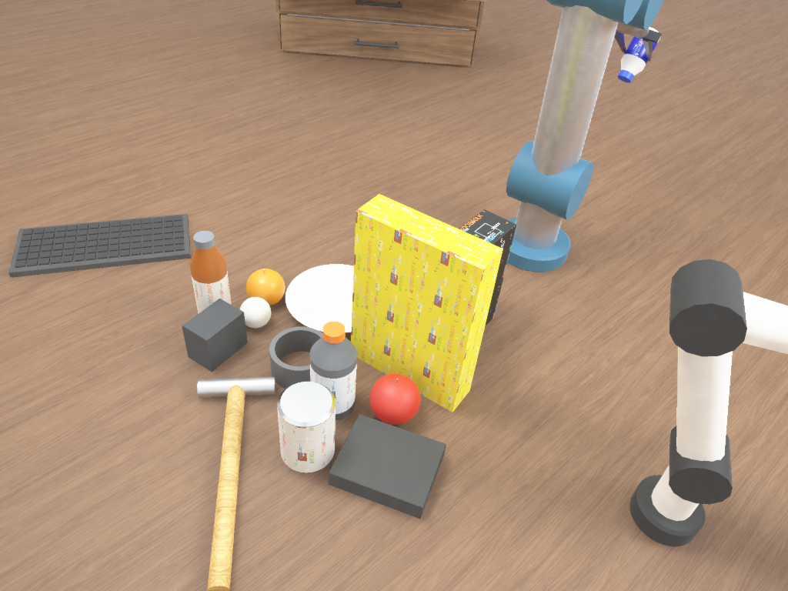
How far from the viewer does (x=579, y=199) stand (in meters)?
1.17

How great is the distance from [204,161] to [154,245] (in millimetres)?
339

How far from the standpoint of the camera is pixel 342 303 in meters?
1.12

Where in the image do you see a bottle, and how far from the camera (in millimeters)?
(335,366), 860 millimeters

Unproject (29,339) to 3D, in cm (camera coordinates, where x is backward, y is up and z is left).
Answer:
(-100.7, -7.0, 57.3)

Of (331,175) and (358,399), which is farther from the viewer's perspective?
(331,175)

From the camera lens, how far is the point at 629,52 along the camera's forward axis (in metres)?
1.32

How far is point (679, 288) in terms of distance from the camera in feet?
2.09

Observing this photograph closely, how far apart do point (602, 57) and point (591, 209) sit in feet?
1.58

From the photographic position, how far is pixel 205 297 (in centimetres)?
100.1

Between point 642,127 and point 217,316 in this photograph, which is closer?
point 217,316

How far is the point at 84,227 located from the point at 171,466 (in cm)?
57.3

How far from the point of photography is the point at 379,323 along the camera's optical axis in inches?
37.29

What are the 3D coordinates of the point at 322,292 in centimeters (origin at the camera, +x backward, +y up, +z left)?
(-113.5, 0.6, 12.8)

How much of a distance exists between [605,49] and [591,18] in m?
0.06

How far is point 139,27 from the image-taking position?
2.01m

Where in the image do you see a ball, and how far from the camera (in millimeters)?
[255,312], 1028 millimeters

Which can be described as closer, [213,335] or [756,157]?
[213,335]

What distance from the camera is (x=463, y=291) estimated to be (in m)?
0.81
